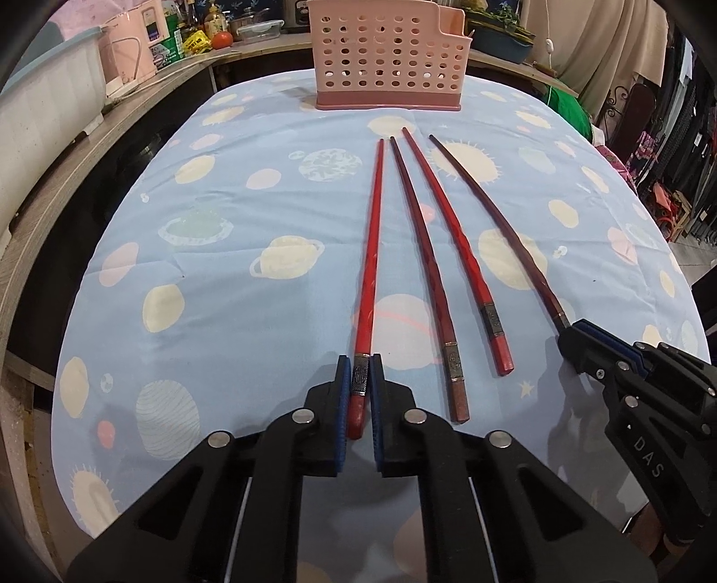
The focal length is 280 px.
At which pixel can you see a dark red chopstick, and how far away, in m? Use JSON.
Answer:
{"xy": [434, 278], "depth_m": 0.153}

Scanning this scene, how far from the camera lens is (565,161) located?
0.240 metres

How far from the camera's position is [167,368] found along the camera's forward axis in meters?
0.126

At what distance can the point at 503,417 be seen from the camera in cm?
11.5

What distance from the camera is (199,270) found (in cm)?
15.9

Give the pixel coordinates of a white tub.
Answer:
(41,108)

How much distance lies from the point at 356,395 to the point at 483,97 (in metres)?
0.468

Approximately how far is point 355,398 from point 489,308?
87 millimetres

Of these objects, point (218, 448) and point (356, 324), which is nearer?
point (218, 448)

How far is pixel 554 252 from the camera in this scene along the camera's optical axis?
0.551ft

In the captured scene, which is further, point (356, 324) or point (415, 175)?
point (415, 175)

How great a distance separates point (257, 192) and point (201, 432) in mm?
173

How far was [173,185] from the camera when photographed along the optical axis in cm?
21.0

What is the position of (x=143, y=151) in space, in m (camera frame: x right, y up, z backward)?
(-0.460, 0.296, -0.394)

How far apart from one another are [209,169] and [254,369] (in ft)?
0.664

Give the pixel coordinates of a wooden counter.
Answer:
(54, 197)

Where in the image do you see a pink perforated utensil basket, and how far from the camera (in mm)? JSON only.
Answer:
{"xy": [390, 54], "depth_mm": 221}

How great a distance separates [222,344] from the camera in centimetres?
13.5

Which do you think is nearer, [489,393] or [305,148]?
[489,393]

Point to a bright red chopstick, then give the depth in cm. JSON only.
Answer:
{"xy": [459, 237], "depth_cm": 16.9}

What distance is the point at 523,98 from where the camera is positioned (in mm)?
373

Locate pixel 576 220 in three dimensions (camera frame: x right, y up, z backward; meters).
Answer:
(0.198, 0.064, -0.187)
